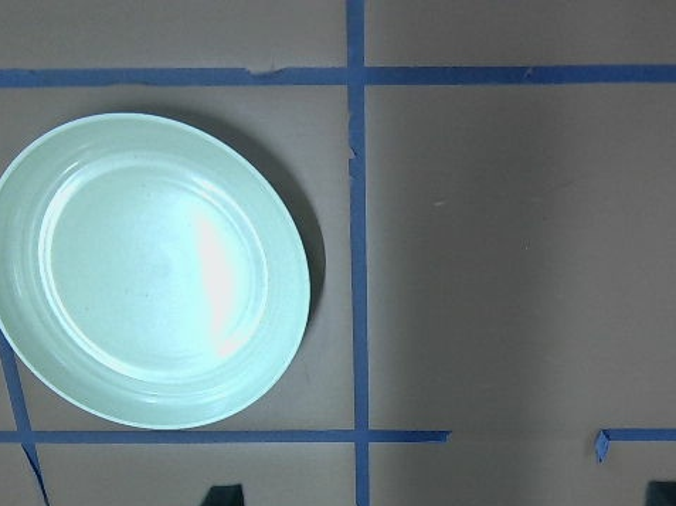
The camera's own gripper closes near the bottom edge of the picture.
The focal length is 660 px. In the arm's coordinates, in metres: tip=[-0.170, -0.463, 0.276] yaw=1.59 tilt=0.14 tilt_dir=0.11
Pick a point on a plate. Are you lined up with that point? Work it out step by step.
Plate: at (146, 270)
Going straight down, the gripper lands at: (416, 251)
Gap right in the image ≈ -0.169 m
Gap up in the image ≈ -0.007 m
Image right, in the arm's axes = (cos(yaw), sin(yaw)) = (cos(1.59), sin(1.59)) = (-0.019, 1.000)
Image up, in the arm's axes = (-sin(yaw), cos(yaw)) = (-1.000, -0.019)
Move = gap right * image right + gap up * image up = -0.169 * (-0.019, 1.000) + (-0.007) * (-1.000, -0.019) = (0.010, -0.169) m
Goal = tip + move = (-0.170, -0.463) + (0.010, -0.169) = (-0.160, -0.632) m
Length of the move = sqrt(0.010^2 + (-0.169)^2) = 0.169 m
Lined up (within 0.02 m)? 0.169 >= 0.02, so no
